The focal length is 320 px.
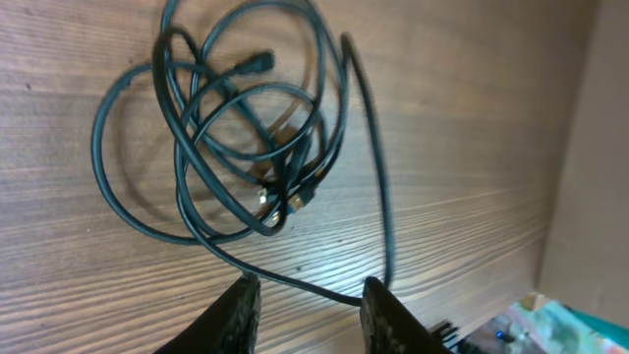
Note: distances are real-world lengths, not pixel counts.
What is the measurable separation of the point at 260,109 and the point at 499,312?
2.242 ft

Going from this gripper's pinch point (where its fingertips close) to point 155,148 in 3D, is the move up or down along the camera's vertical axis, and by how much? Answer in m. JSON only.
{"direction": "up", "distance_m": 0.054}

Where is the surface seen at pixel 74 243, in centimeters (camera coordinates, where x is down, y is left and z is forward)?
(4.4, 16.0, 21.0)

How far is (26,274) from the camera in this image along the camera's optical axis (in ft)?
0.652

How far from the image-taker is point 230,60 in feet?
0.805

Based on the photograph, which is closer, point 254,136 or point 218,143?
point 218,143

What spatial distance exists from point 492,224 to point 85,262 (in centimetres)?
58.8

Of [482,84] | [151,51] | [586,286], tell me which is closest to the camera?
[151,51]

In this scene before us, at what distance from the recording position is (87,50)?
19.4 centimetres

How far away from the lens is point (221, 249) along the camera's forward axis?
10.68 inches

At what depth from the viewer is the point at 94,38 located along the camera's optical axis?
0.640ft

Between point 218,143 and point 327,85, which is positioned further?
point 327,85

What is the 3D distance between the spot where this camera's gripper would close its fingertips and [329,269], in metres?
0.265

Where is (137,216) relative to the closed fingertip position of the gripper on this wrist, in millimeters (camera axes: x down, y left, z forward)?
(-6, 128, 133)

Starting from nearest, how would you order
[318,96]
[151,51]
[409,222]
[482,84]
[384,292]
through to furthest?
[384,292]
[151,51]
[318,96]
[409,222]
[482,84]

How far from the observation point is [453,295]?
1.742ft

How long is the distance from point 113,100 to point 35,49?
4.5cm

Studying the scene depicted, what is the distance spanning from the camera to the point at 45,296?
207 millimetres

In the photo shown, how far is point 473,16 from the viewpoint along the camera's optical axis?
0.411 meters

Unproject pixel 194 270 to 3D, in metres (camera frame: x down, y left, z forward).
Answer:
(0.077, 0.100, 0.262)

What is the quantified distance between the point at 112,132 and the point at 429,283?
0.451m

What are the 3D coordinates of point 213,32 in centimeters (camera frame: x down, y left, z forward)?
(-10.6, 7.4, 23.1)

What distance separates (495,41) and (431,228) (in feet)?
0.930

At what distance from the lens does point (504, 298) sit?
2.189 ft

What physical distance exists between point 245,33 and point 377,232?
0.261 metres

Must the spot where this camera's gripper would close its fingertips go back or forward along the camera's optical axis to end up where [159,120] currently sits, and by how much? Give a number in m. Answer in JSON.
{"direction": "forward", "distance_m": 0.130}
